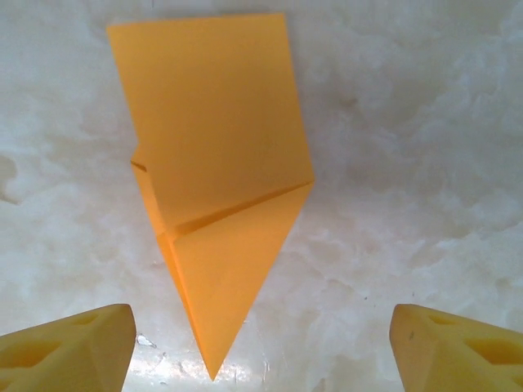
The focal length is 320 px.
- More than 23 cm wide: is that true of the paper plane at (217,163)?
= No
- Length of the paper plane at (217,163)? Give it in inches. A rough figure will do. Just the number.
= 6
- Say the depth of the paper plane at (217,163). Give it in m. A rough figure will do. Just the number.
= 0.17
